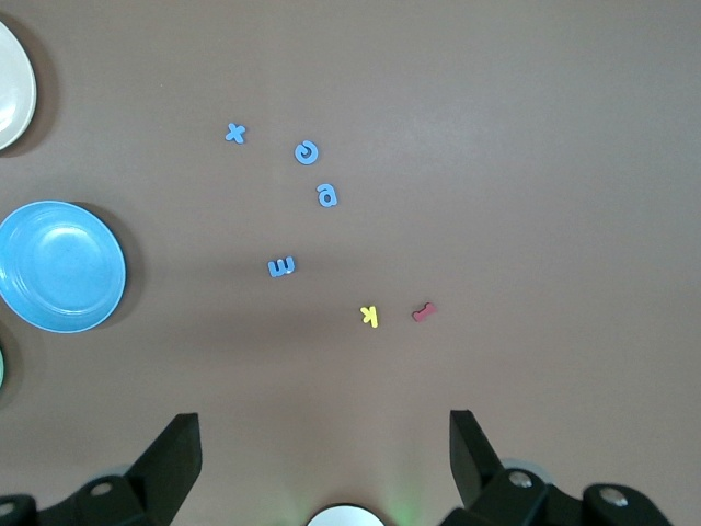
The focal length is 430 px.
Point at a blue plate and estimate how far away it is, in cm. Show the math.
Location: (61, 260)
Endpoints: (62, 203), (62, 332)
Size in the image = 332 - 203 = 129 px
True size ≈ 19.4 cm
Distance from the camera = focal length × true size / size in the image = 430 × 19.4 / 129 = 64.7 cm
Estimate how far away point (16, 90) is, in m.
0.586
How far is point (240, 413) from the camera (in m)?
0.682
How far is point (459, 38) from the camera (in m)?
0.574
